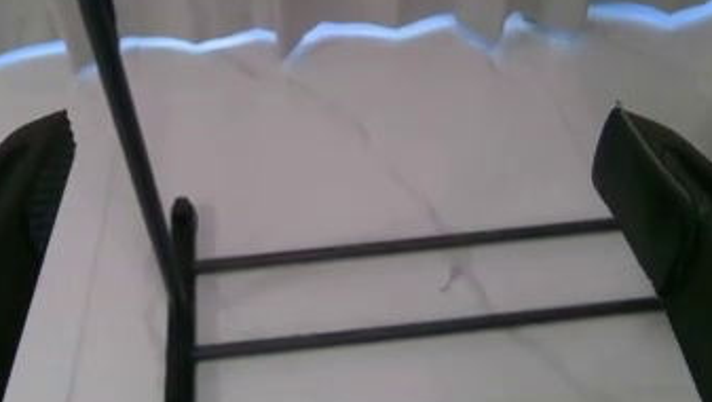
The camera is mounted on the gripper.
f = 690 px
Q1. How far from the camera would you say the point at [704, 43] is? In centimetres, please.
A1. 144.5 cm

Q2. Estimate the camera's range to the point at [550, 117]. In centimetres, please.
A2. 126.6 cm

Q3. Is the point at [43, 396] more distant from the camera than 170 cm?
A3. no

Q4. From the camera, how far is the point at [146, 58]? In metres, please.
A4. 1.359 m

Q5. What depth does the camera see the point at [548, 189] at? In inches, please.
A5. 44.8 in

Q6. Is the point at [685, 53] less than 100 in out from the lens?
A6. yes

